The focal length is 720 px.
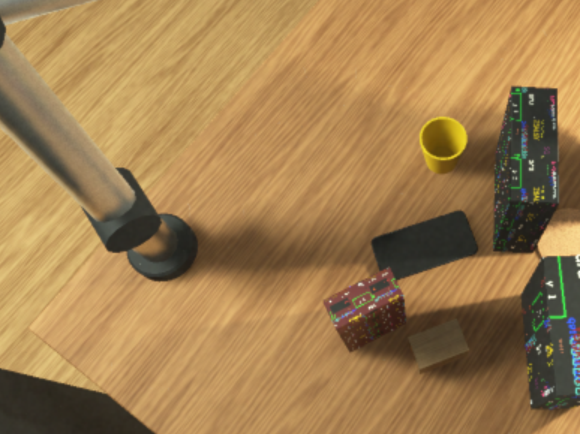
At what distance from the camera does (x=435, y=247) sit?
1.036 metres

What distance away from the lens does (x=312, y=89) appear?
3.814 ft

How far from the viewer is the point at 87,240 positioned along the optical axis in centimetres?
210.2

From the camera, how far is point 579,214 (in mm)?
1018

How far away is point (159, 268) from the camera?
1.068m

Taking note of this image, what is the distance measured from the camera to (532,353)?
916 millimetres

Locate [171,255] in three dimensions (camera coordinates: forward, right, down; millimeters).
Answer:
(1069, -162, 52)

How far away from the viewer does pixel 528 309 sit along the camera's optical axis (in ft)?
3.077

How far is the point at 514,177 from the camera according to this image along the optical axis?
833 mm

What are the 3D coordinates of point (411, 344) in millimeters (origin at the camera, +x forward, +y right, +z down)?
(953, 160, 169)

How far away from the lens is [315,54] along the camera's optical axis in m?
1.182
